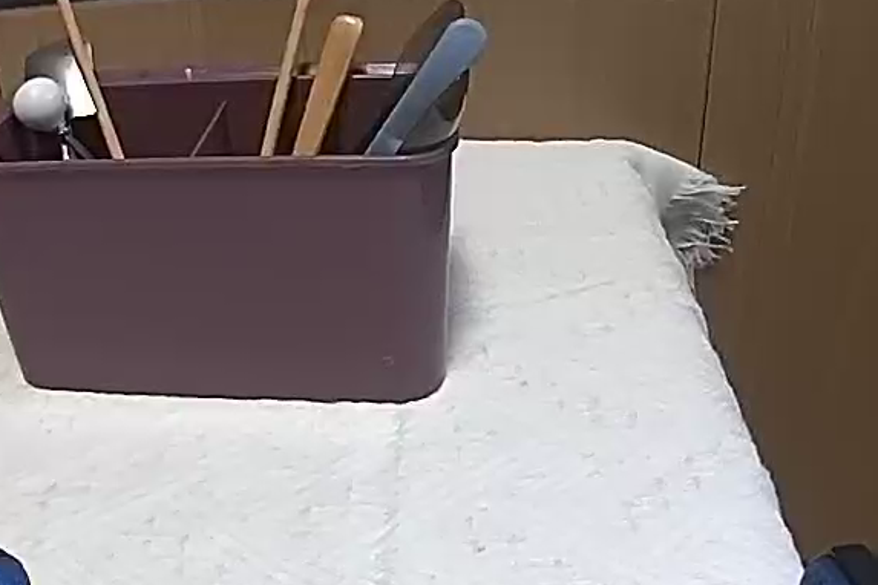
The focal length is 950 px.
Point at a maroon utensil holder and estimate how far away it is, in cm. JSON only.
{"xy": [227, 268], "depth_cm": 32.8}
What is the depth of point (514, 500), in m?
0.315
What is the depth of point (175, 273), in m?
0.331
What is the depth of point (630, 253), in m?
0.447
